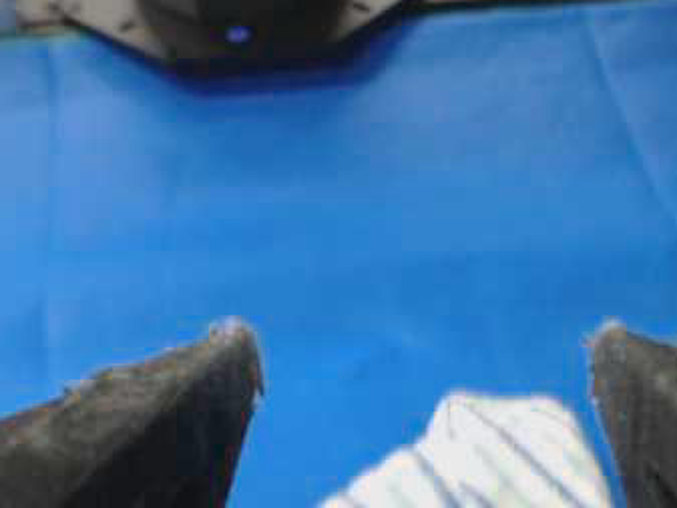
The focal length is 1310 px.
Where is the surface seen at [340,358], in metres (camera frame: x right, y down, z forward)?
(0.001, 0.043, 0.533)

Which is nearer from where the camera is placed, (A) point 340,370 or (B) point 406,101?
(A) point 340,370

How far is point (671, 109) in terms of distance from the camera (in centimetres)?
65.0

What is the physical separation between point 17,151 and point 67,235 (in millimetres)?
76

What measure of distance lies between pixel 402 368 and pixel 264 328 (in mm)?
63

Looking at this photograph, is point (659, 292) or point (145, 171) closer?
point (659, 292)

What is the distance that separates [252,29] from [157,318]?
0.197m

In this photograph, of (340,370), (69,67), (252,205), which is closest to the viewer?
(340,370)

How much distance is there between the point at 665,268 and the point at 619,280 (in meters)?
0.022

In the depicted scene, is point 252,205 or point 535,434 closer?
point 535,434

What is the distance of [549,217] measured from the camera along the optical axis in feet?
1.948

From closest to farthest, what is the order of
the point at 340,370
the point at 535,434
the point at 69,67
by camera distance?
the point at 535,434
the point at 340,370
the point at 69,67

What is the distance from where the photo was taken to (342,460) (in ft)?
1.618

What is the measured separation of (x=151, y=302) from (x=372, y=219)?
0.108 meters

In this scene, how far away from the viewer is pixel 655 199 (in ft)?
1.964

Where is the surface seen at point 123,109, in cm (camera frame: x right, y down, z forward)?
(-11.0, -7.4, 68.2)

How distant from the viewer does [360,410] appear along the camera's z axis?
1.679 ft

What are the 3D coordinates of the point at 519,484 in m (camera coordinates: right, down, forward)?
(0.057, 0.073, 0.410)

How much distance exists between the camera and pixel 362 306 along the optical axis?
0.557 m

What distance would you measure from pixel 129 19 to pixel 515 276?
26.9 cm

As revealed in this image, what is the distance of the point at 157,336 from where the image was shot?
552mm

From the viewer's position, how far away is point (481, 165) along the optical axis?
0.626 meters

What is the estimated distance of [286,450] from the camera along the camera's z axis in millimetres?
500
